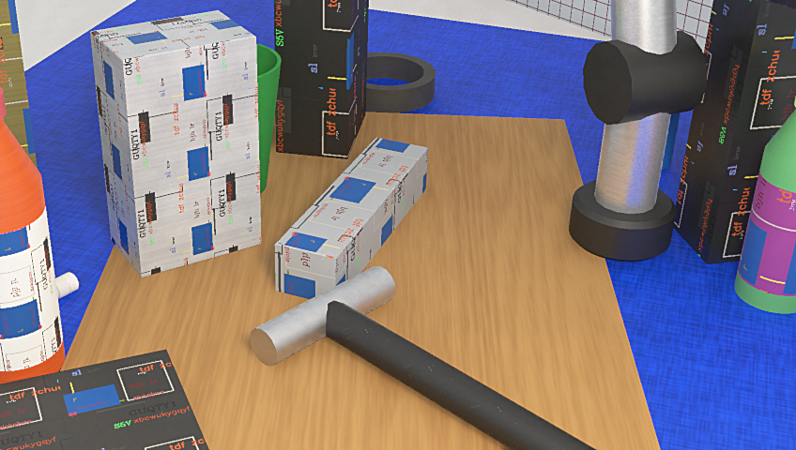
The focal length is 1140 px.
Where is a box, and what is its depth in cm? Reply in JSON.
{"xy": [351, 218], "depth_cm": 82.6}
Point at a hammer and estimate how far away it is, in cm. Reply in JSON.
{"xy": [403, 361], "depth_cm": 71.1}
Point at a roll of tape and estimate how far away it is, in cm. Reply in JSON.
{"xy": [401, 71], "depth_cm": 116.0}
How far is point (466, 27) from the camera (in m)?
1.307
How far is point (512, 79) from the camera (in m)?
1.178
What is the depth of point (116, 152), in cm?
79.6
